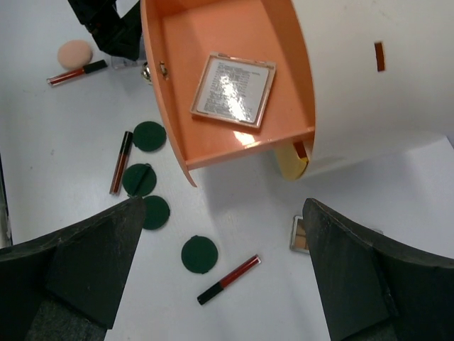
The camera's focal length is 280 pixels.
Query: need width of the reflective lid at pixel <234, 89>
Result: About 7.0 cm
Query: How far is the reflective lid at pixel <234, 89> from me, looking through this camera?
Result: About 26.8 cm
